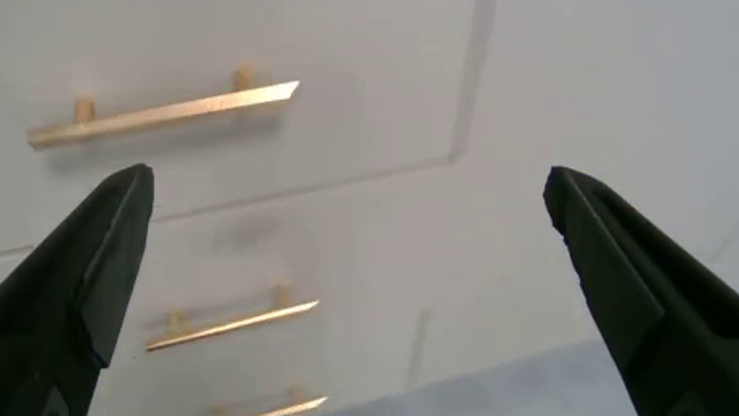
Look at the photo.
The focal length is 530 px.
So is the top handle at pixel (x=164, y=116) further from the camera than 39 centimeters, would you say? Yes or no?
no

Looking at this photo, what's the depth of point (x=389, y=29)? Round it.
approx. 31 centimeters

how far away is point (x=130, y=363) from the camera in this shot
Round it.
approx. 46 centimeters

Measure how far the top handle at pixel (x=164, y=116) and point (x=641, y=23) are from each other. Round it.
approx. 32 centimeters

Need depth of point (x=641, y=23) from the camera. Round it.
approx. 37 centimeters

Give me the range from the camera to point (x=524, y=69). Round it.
approx. 37 centimeters

